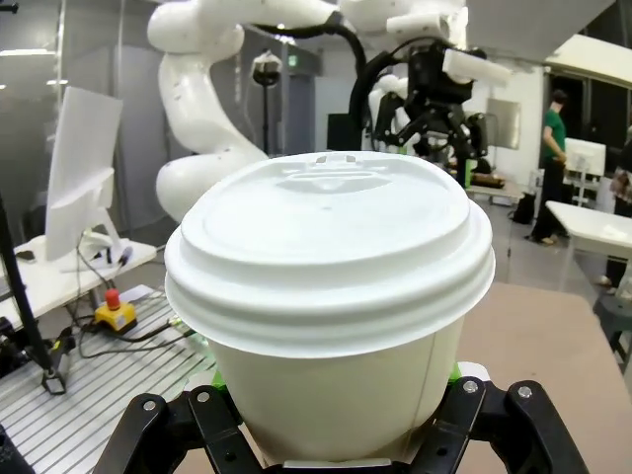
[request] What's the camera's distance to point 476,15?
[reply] 3.37 m.
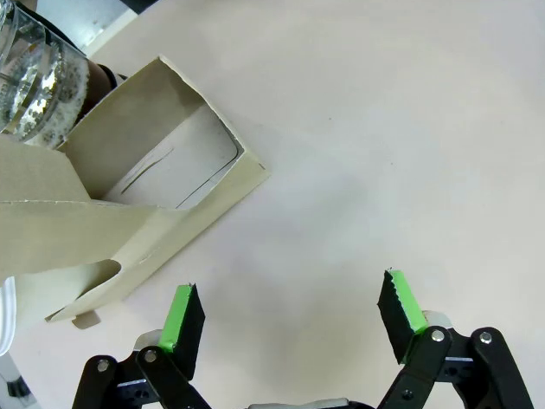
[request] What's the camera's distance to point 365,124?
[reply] 0.24 m.
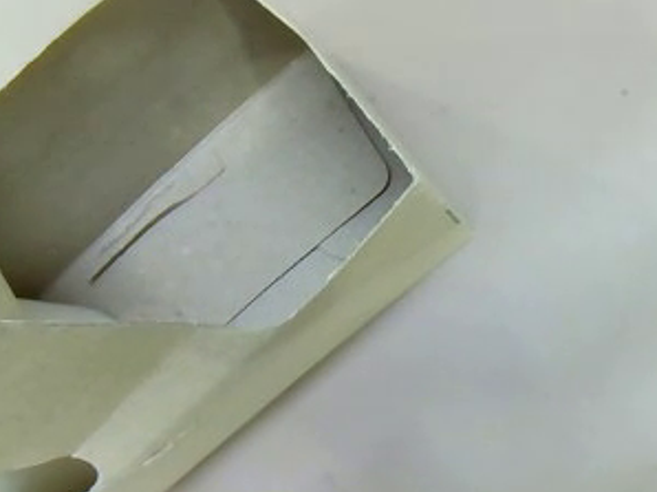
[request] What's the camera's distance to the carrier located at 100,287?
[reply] 0.28 m.
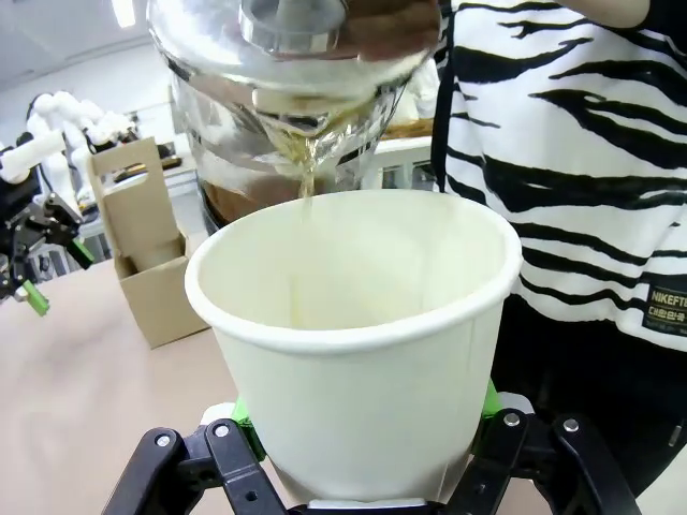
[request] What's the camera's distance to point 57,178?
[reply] 1.57 m.
